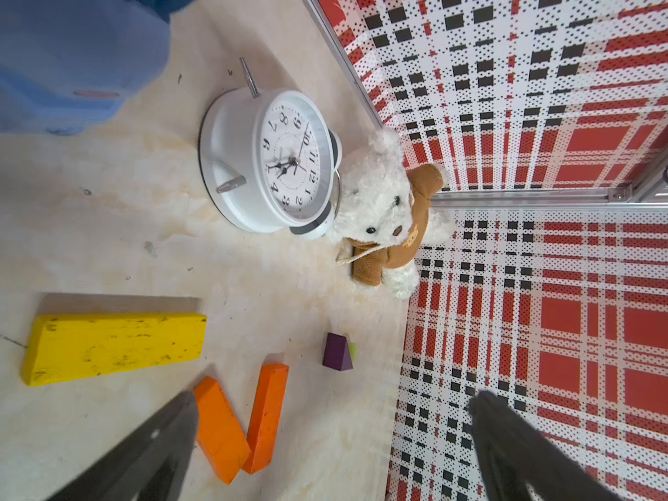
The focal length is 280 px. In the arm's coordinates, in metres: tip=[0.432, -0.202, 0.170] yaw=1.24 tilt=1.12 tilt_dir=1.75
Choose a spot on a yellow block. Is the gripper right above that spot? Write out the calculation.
Yellow block: at (79, 347)
Going straight down, the gripper lands at: (124, 340)
Error right in the picture ≈ -0.020 m
Error up in the picture ≈ 0.003 m
Picture right, in the arm's axes = (cos(yaw), sin(yaw)) = (cos(1.24), sin(1.24)) = (0.325, 0.946)
Picture up, in the arm's axes = (-sin(yaw), cos(yaw)) = (-0.946, 0.325)
Move = error right · picture right + error up · picture up = -0.020 · (0.325, 0.946) + 0.003 · (-0.946, 0.325) = (-0.009, -0.018) m
New position = tip + move = (0.432, -0.202) + (-0.009, -0.018) = (0.423, -0.220) m
Distance to move = √((-0.009)² + (-0.018)²) = 0.02012 m
Lined up (within 0.02 m)? 0.02012 ≥ 0.02, so no
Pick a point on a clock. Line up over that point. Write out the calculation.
Clock: at (258, 148)
Going straight down, the gripper lands at: (124, 340)
Error right in the picture ≈ 0.061 m
Error up in the picture ≈ 0.113 m
Picture right, in the arm's axes = (cos(yaw), sin(yaw)) = (cos(1.24), sin(1.24)) = (0.325, 0.946)
Picture up, in the arm's axes = (-sin(yaw), cos(yaw)) = (-0.946, 0.325)
Move = error right · picture right + error up · picture up = 0.061 · (0.325, 0.946) + 0.113 · (-0.946, 0.325) = (-0.087, 0.094) m
New position = tip + move = (0.432, -0.202) + (-0.087, 0.094) = (0.345, -0.108) m
Distance to move = √((-0.087)² + 0.094²) = 0.128 m
Lined up already (within 0.02 m)? 0.128 ≥ 0.02, so no
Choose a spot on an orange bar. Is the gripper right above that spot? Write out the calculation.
Orange bar: at (263, 428)
Going straight down, the gripper lands at: (124, 340)
Error right in the picture ≈ 0.121 m
Error up in the picture ≈ -0.116 m
Picture right, in the arm's axes = (cos(yaw), sin(yaw)) = (cos(1.24), sin(1.24)) = (0.325, 0.946)
Picture up, in the arm's axes = (-sin(yaw), cos(yaw)) = (-0.946, 0.325)
Move = error right · picture right + error up · picture up = 0.121 · (0.325, 0.946) + (-0.116) · (-0.946, 0.325) = (0.149, 0.077) m
New position = tip + move = (0.432, -0.202) + (0.149, 0.077) = (0.581, -0.125) m
Distance to move = √(0.149² + 0.077²) = 0.168 m
Lined up (within 0.02 m)? 0.168 ≥ 0.02, so no
